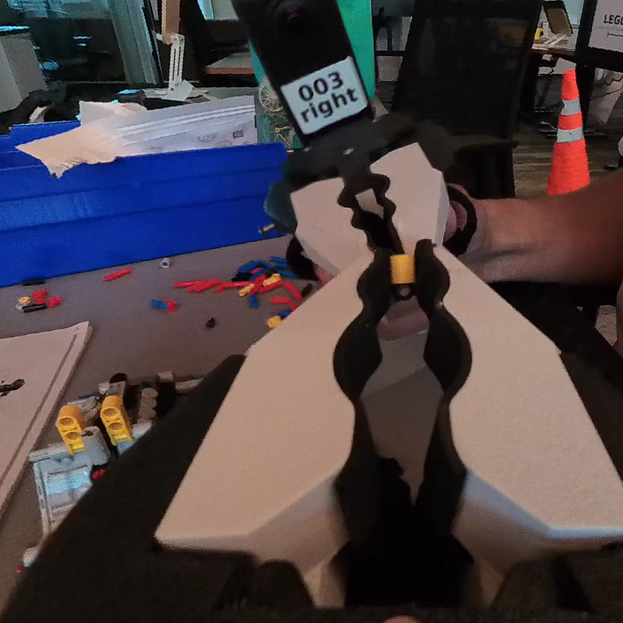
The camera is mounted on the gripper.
(1) How much is the distance from the blue bin at (100,197) to the small yellow two-hole connector at (402,269) (millimeters)? Just the number.
Solution: 404
(2) Estimate depth: the blue bin at (100,197). Report lengths in millimeters. Just the number.
Solution: 472
(3) Hey, which is nearer the camera, the small yellow two-hole connector at (402,269) or the spot at pixel (597,13)?
Solution: small yellow two-hole connector at (402,269)
(4) The spot at pixel (532,367) is how far from the camera (millimeters)? Just the number.
Solution: 87
(5) distance from the spot at pixel (312,149) to the spot at pixel (167,9) (millimeters)? Just the number.
Solution: 1408
(6) Is the spot at pixel (126,569) more than 100 mm from where the picture was taken? (yes/no)
Solution: no
(7) Is the spot at pixel (146,102) less than 540 mm out from the lens? (yes/no)
Solution: no
(8) Estimate how far the spot at pixel (597,13) lies from the spot at pixel (126,569) in the physical scene. Report lengths in millimeters. Just the number.
Solution: 860
